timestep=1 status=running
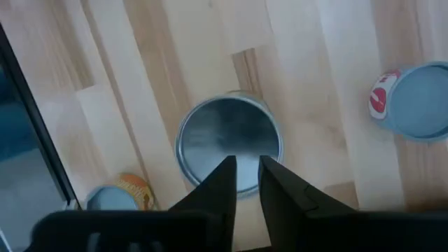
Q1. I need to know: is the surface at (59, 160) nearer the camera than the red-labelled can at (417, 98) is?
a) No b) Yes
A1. a

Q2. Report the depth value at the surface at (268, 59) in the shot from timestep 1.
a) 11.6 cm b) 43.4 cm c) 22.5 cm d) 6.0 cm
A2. c

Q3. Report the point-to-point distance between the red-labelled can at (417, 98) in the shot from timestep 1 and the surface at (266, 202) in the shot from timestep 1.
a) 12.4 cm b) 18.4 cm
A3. b

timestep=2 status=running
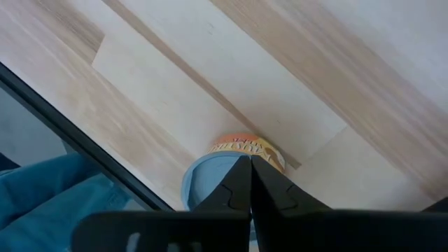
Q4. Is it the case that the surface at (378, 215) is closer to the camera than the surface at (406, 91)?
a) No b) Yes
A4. b

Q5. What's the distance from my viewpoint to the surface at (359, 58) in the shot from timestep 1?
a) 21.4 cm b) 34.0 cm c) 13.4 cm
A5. a

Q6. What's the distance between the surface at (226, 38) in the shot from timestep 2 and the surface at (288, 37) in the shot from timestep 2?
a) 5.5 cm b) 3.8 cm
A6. b

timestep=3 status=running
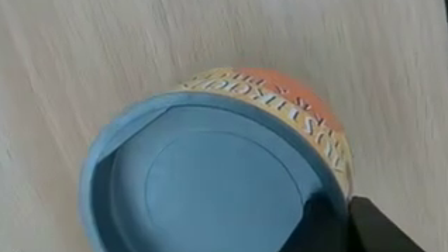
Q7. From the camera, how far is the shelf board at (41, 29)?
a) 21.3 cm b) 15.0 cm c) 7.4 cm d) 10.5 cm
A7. b

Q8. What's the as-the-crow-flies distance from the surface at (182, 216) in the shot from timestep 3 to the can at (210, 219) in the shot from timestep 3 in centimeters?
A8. 0.7 cm

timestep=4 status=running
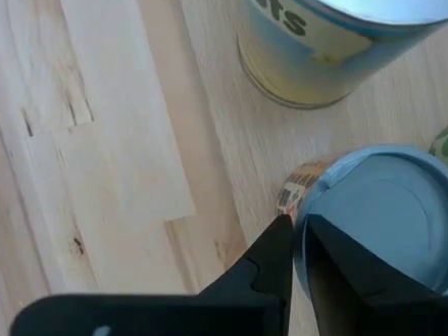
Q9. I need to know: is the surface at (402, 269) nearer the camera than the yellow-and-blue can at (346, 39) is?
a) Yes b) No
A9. b

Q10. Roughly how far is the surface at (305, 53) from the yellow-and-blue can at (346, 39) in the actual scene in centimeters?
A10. 1.8 cm

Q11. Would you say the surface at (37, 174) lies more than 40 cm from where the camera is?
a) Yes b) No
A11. b

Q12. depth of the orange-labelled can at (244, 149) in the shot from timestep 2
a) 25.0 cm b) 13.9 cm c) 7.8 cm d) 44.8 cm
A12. b

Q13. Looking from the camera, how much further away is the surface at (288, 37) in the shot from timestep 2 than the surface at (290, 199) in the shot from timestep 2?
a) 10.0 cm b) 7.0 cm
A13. b

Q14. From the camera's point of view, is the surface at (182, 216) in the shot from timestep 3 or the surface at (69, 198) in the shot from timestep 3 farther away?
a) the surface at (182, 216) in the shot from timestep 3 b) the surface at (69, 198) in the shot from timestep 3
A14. b

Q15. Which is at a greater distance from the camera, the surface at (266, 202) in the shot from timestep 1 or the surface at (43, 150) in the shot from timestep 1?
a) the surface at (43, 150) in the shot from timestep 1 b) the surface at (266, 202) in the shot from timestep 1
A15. a

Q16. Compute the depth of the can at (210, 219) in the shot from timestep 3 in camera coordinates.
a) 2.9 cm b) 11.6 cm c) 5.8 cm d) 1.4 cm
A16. b

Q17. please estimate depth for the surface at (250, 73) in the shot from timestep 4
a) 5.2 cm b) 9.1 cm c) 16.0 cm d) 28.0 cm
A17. c

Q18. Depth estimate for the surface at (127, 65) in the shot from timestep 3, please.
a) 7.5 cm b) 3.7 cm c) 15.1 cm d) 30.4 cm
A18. c

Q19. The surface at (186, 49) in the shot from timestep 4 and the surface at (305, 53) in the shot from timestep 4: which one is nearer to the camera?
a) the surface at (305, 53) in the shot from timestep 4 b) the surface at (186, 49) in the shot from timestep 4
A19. a

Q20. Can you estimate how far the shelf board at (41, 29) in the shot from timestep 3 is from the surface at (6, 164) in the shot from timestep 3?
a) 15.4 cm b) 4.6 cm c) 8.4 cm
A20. b

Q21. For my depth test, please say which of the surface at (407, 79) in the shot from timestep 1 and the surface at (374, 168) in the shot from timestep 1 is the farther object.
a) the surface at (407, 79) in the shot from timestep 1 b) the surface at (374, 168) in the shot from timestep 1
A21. b

